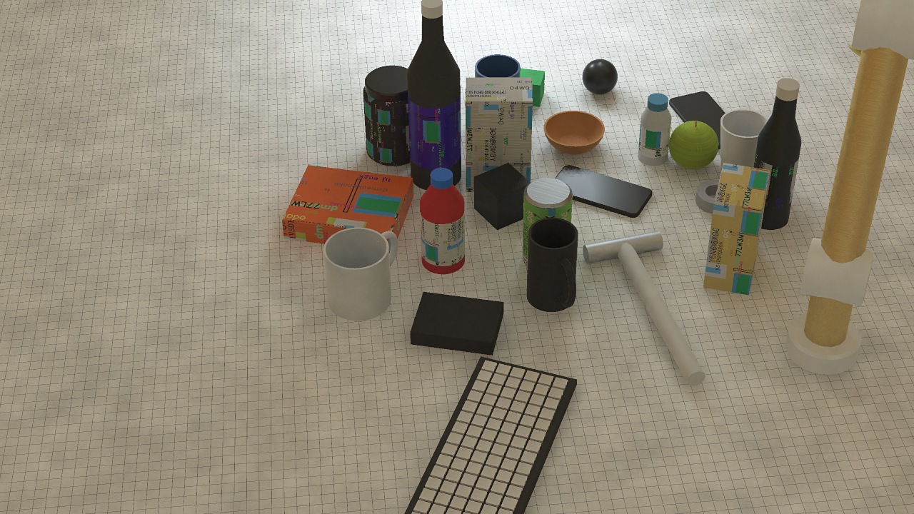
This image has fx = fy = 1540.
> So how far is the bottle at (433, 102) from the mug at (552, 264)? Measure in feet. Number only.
1.0
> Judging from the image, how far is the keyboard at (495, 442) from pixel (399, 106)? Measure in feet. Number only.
2.0
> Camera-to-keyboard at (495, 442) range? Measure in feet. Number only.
6.2
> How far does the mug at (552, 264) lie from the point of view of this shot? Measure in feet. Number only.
6.6
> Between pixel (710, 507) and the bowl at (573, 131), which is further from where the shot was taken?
bowl at (573, 131)
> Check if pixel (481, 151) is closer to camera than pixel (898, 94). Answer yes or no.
No
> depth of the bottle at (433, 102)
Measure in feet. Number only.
7.1
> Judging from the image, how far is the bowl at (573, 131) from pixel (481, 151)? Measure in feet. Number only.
0.7
